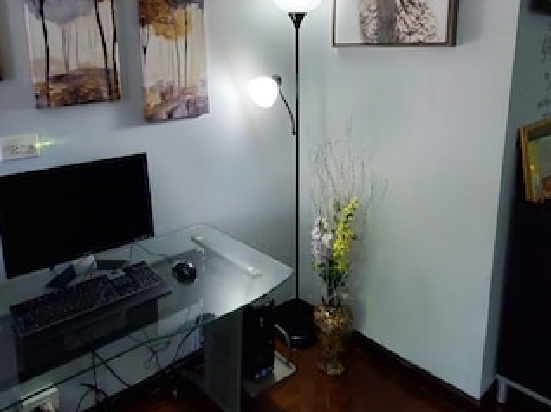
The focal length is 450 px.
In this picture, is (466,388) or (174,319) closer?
(174,319)

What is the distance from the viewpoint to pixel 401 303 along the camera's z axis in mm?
2201

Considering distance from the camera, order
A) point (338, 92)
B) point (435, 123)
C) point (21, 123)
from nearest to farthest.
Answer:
point (21, 123), point (435, 123), point (338, 92)

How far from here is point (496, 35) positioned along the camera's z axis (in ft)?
5.11

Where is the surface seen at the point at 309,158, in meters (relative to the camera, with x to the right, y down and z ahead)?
(0.18, -0.28, 2.43)

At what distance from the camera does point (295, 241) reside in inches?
102

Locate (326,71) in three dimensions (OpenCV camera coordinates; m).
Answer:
(0.26, -0.69, 2.19)

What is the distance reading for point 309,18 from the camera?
2170 mm

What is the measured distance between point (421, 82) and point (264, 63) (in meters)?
0.76

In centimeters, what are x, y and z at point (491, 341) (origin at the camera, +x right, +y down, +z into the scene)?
(90, 54, 198)

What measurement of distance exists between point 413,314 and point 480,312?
1.10 feet

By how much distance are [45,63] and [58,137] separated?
0.27 m

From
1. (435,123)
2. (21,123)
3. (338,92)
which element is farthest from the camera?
(338,92)

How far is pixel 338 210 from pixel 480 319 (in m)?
0.74

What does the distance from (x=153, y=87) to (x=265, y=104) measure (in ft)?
1.84

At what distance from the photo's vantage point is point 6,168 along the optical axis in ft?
4.98

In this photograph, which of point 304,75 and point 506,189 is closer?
point 506,189

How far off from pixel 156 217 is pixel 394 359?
133 centimetres

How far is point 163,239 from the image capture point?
77.2 inches

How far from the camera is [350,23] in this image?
1.97 meters

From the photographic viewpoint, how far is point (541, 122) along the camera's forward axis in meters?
1.86

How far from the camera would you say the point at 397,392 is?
2.16 metres

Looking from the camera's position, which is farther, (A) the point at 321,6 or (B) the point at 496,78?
(A) the point at 321,6
